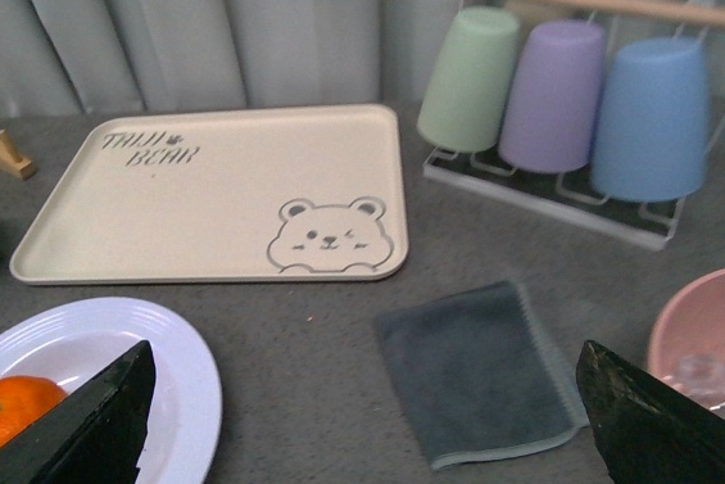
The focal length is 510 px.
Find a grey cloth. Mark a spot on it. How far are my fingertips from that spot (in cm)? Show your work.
Where the fingertips would meet: pixel (355, 354), depth ≈ 10.0 cm
Grey cloth: pixel (484, 384), depth ≈ 35.8 cm
Forward = object depth - fingertip depth = 35.8 - 10.0 = 25.8 cm
Right of the fingertips ≈ 11.1 cm
Down from the fingertips ≈ 7.9 cm
Total distance = √(forward² + right² + down²) = √(25.8² + 11.1² + 7.9²) = 29.2 cm
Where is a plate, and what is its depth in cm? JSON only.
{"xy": [73, 339], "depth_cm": 40.4}
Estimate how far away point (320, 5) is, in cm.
56.5
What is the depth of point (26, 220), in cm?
55.7
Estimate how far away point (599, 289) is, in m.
0.415
